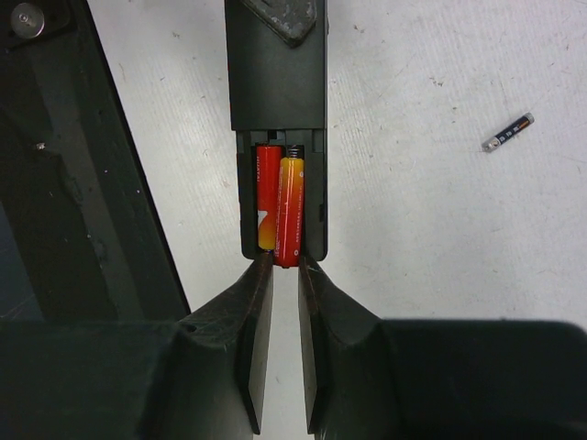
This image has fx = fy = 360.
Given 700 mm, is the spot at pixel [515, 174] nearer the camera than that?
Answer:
yes
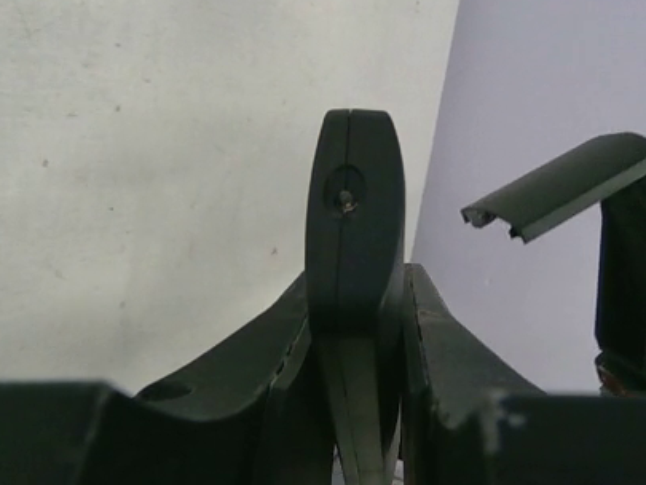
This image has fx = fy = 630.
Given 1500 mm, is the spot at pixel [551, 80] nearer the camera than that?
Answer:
yes
